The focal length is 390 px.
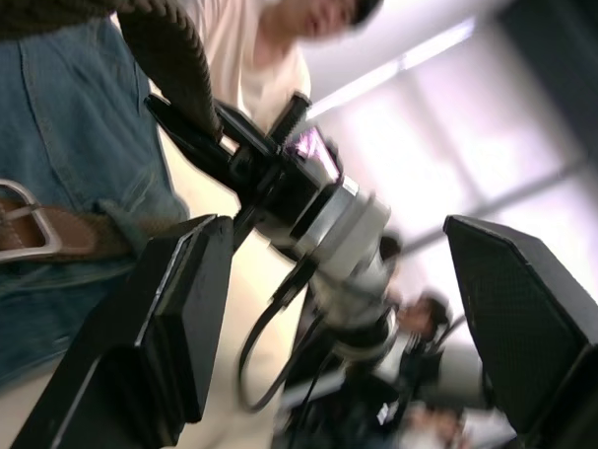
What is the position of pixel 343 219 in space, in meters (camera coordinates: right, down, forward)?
(0.025, -0.003, 0.223)

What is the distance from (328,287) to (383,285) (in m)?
0.044

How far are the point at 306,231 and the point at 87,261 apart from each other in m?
0.122

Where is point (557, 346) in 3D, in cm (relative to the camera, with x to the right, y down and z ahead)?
(4.1, 2.0, 6.1)

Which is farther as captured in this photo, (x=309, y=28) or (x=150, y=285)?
(x=309, y=28)

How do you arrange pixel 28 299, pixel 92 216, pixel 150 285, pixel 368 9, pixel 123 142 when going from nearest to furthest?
1. pixel 150 285
2. pixel 28 299
3. pixel 92 216
4. pixel 123 142
5. pixel 368 9

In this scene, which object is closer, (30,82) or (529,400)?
(529,400)

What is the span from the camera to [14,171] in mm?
203

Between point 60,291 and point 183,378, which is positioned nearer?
point 183,378

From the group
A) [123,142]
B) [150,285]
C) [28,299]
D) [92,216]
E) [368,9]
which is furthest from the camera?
[368,9]

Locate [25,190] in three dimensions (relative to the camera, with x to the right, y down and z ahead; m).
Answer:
(-0.138, -0.017, 0.196)

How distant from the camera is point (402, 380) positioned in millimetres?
369

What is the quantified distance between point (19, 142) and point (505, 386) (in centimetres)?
25.3

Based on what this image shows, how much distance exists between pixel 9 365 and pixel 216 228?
0.133 meters

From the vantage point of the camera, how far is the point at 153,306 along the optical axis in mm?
61

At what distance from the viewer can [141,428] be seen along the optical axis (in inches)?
2.54

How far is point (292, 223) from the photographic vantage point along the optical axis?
219 mm

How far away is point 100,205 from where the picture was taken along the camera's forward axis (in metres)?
0.252

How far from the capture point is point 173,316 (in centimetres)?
6.1

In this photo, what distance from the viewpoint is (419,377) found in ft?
1.189

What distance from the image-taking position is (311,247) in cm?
22.6

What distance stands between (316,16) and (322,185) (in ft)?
2.656
